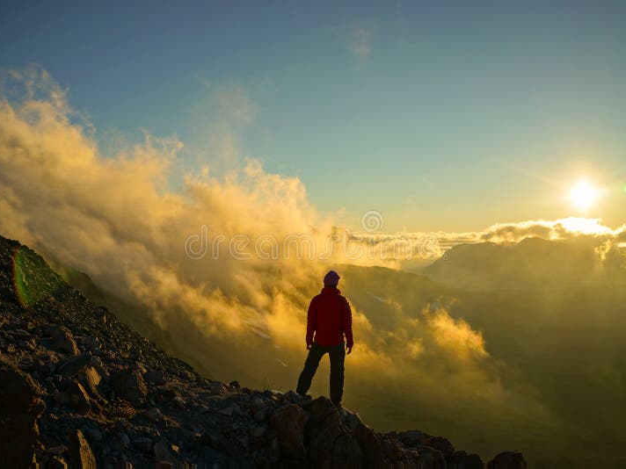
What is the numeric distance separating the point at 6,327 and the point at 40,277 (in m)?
11.5

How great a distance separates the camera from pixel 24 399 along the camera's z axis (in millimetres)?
5545

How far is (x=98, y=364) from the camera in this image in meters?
8.69

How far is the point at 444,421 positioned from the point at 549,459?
1548 centimetres

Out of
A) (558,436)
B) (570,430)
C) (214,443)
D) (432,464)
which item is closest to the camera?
(214,443)

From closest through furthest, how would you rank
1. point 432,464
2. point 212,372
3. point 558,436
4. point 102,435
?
point 102,435, point 432,464, point 212,372, point 558,436

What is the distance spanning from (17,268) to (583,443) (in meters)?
81.8

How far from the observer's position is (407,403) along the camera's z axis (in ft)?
194

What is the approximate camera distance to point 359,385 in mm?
59016

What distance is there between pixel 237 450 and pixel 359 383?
5480 centimetres

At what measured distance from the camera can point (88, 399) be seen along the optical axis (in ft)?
24.5

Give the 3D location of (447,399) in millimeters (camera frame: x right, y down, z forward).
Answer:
(23941, 29449, 73169)

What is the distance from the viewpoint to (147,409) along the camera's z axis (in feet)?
27.3

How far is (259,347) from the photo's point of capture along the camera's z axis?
144ft

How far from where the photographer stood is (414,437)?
12317mm

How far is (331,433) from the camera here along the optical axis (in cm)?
912

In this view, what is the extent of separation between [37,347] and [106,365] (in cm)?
148

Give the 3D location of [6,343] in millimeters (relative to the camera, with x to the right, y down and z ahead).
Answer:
(-6443, 2306, 8726)

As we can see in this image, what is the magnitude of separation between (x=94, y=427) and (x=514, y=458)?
1056 centimetres

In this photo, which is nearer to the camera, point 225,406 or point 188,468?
point 188,468

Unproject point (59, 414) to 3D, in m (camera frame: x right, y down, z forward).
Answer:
(-4.21, 3.01, 6.88)

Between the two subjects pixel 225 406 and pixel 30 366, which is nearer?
pixel 30 366
